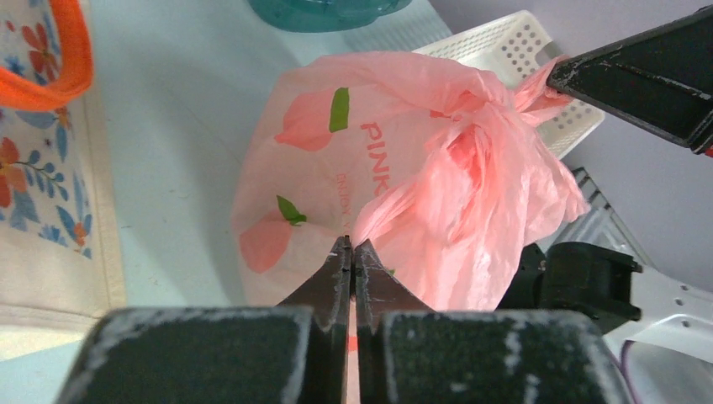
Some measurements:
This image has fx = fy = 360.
Operator: How far back from the lens is the spot at (198, 180)? Round it.
Robot: 36cm.
Operator: depth from camera for the spot at (236, 24)
Round it.
Robot: 44cm.
Operator: Camera-to-spot at (609, 318) range? Round it.
Robot: 32cm.
Operator: From this vantage point, how far off is the spot at (382, 27)? Round it.
Robot: 54cm.
Operator: How far are the spot at (236, 24) and the spot at (198, 180) from each other? Round it.
Robot: 21cm.
Operator: Is the spot at (491, 97) located more distant from the camera compared to the spot at (59, 46)? Write 1 for yes and 0 for no.
Robot: 0
